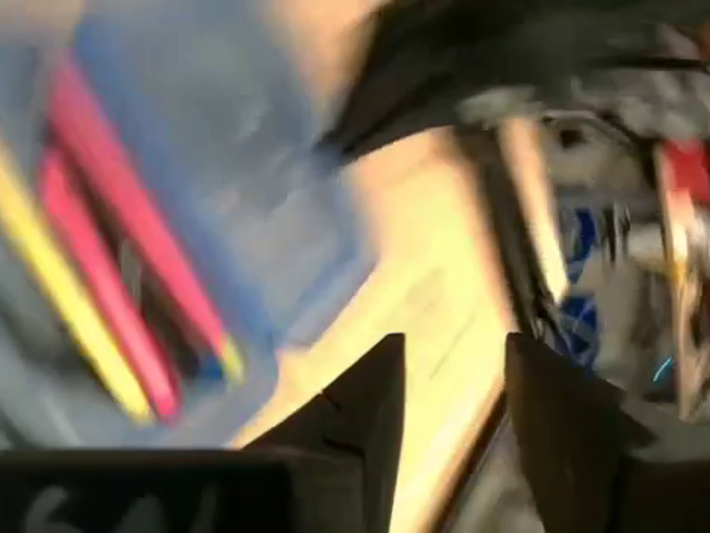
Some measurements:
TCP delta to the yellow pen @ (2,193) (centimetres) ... 16.6 left / 1.9 up / 8.4 forward
